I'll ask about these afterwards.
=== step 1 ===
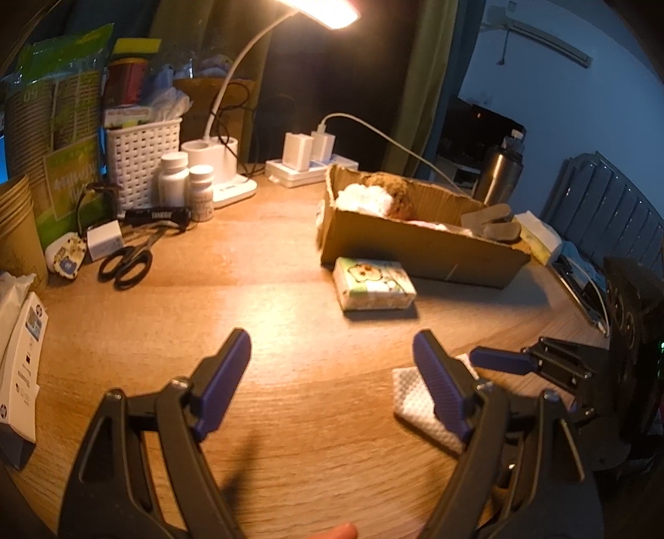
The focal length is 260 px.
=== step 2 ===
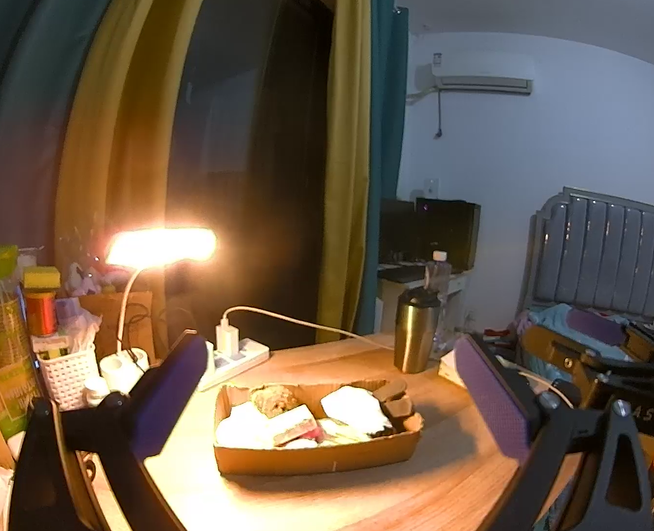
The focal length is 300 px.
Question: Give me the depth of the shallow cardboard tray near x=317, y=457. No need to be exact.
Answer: It's about 297 millimetres away.

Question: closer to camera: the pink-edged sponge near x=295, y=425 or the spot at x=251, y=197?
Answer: The pink-edged sponge near x=295, y=425, by the look of it.

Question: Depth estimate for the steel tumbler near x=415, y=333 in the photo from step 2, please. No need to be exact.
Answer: The steel tumbler near x=415, y=333 in the photo from step 2 sits about 554 millimetres away.

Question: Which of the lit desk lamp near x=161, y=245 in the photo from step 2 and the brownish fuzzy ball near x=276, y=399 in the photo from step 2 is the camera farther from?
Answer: I think the brownish fuzzy ball.

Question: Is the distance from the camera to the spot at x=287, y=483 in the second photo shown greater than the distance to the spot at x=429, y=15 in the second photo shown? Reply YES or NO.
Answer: NO

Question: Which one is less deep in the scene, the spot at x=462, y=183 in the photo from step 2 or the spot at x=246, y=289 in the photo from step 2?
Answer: The spot at x=246, y=289 in the photo from step 2, I think.

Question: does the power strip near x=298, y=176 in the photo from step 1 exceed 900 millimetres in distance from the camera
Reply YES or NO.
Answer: NO

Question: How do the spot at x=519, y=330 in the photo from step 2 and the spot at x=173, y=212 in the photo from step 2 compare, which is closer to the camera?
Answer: The spot at x=173, y=212 in the photo from step 2 is closer to the camera.

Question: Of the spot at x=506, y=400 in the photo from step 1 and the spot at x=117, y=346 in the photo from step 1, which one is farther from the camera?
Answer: Looks like the spot at x=117, y=346 in the photo from step 1.

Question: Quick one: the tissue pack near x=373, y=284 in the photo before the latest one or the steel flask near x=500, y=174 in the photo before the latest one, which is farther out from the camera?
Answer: The steel flask lies farther out.

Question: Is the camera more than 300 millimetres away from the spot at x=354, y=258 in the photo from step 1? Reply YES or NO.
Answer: NO

